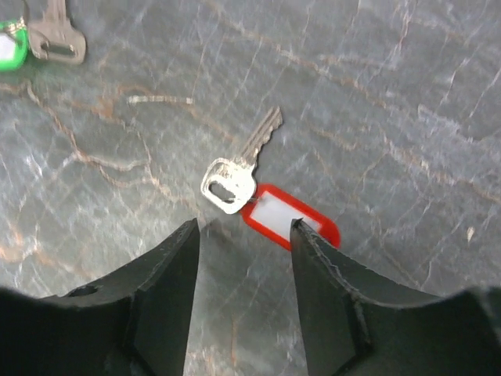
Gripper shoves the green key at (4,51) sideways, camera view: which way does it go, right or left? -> left
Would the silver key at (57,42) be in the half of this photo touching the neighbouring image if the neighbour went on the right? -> no
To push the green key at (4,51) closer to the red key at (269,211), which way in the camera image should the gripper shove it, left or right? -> right
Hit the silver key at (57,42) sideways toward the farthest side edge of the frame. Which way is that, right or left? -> right
